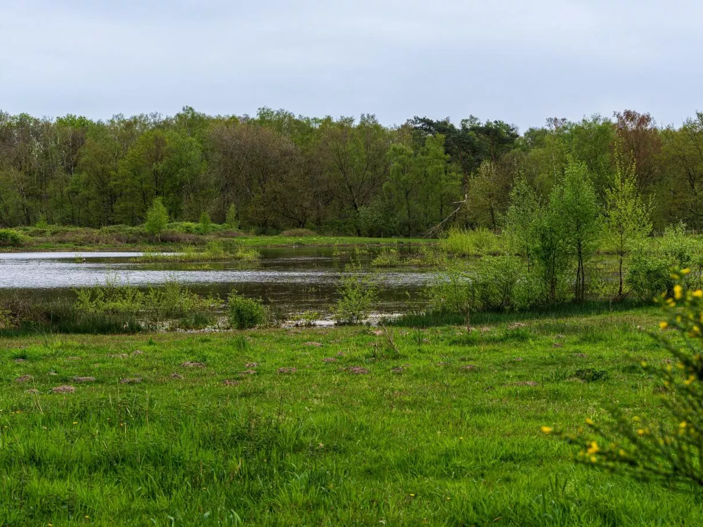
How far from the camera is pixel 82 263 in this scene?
53182 millimetres

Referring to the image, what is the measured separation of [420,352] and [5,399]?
28.0ft

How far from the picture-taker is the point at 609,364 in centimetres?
1181

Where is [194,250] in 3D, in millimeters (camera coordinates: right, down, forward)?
(-16743, -1336, 65398)

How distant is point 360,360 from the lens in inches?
529

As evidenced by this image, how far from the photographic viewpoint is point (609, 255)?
48.4m

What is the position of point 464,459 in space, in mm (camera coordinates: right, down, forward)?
(1184, 2050, 6289)

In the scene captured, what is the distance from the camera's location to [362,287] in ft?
93.9

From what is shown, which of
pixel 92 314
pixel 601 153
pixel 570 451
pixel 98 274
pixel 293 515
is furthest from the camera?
pixel 601 153

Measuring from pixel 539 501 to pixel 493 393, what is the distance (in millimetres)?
4796

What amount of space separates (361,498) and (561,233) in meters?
20.4

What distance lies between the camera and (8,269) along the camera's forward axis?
154ft

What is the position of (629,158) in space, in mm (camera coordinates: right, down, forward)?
(29496, -11085, 63352)

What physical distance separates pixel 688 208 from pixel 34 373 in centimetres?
7195

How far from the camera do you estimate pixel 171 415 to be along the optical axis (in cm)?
764

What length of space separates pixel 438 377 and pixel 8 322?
16.4m

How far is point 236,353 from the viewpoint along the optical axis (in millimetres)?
14883

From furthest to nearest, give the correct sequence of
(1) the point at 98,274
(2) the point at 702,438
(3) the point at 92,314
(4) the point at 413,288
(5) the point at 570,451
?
(1) the point at 98,274 → (4) the point at 413,288 → (3) the point at 92,314 → (5) the point at 570,451 → (2) the point at 702,438

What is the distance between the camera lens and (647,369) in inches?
120

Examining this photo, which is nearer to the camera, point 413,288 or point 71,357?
point 71,357

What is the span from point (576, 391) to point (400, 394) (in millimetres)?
2844

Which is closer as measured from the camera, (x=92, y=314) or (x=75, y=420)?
(x=75, y=420)

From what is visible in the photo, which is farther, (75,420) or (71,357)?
(71,357)
